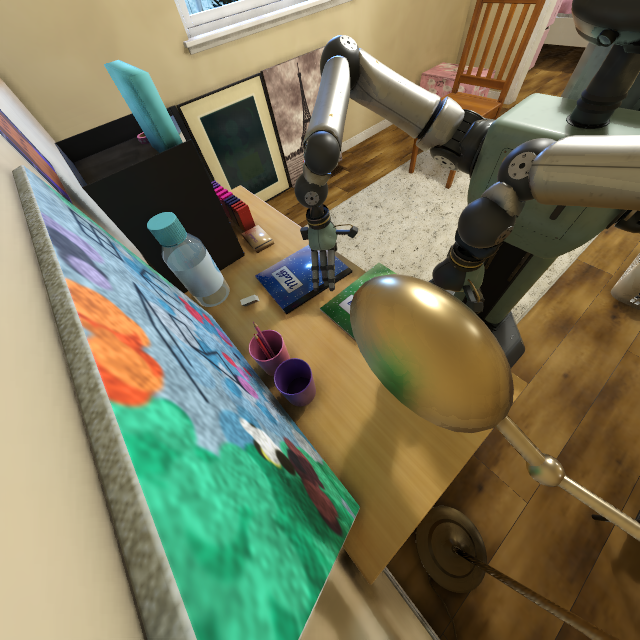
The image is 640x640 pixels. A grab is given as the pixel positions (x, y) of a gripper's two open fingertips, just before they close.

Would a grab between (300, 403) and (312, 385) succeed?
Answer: No

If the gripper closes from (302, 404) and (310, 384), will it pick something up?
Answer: No

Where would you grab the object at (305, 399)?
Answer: [[287, 406], [320, 380]]

